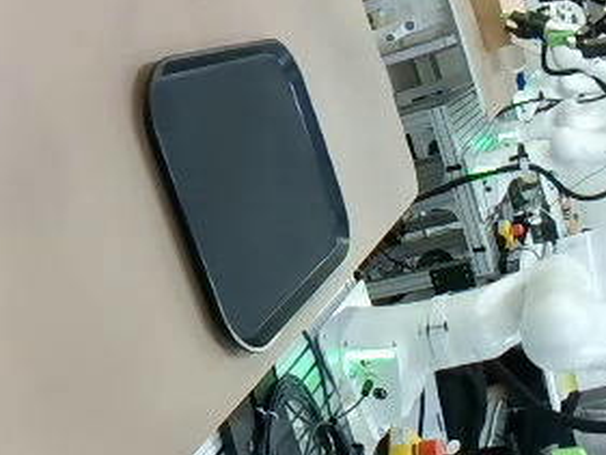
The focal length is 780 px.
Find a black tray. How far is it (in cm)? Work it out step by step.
Position in the image: (240, 149)
Edge pixels: (207, 52), (294, 314)
Span in the image = sqrt((294 - 207)^2 + (314 - 52)^2) = 276 px
Physical span ≈ 26.4 cm
Distance = focal length * physical span / span in the image = 780 * 26.4 / 276 = 74.6 cm
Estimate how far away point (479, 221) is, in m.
2.553
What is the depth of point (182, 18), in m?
0.693
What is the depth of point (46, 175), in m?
0.490
